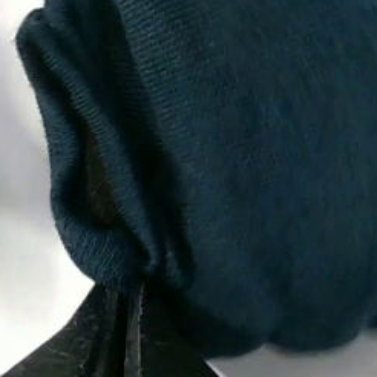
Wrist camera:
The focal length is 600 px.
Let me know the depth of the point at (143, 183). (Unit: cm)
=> It's about 12.2 cm away.
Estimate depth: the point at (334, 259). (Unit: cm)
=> About 10.6 cm.
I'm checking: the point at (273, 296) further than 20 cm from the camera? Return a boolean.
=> false
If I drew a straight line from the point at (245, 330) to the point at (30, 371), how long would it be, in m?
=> Looks like 0.049 m.
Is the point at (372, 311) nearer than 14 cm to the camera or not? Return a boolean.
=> true
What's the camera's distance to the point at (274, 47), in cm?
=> 10.3 cm, roughly.
